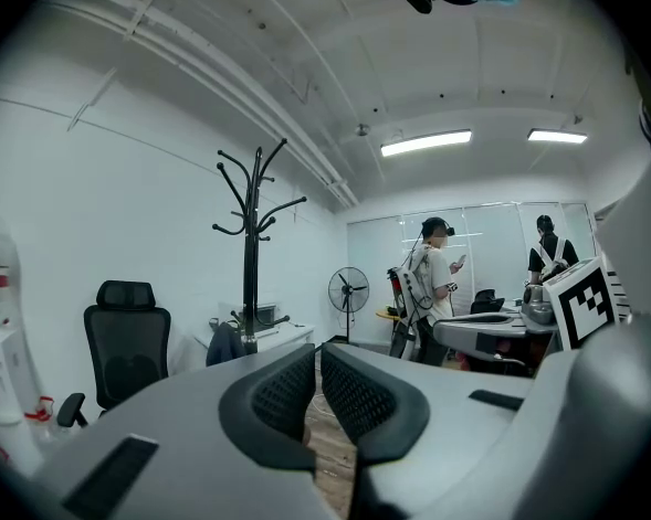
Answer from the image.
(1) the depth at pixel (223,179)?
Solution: approximately 141.1 centimeters
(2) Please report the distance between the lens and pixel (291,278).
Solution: approximately 224.1 centimeters
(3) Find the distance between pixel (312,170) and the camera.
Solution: approximately 228.8 centimeters
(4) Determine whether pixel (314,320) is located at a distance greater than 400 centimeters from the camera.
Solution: no
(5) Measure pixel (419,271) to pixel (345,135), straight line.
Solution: approximately 286.6 centimeters
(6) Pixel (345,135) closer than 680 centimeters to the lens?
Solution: yes
